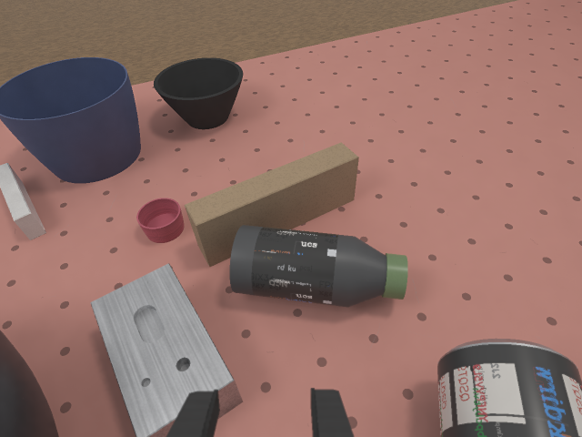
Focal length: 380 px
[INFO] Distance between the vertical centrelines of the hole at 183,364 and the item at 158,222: 143 millimetres
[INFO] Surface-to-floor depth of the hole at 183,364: 8 millimetres
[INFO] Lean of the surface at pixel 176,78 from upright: 24 deg
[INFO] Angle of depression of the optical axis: 47 deg
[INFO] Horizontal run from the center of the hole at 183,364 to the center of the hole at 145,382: 21 millimetres
